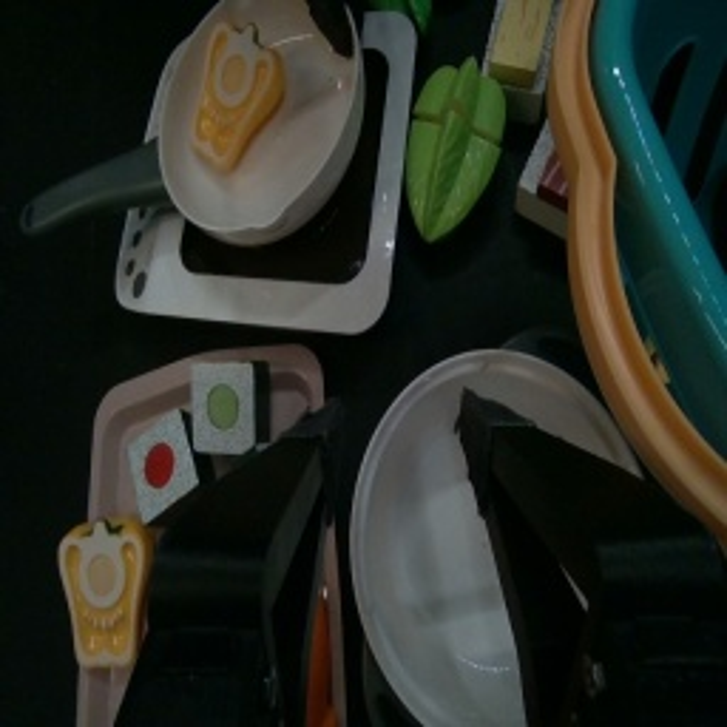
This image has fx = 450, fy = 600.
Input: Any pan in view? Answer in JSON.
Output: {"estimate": true}
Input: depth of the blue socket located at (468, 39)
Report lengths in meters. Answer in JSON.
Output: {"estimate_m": null}
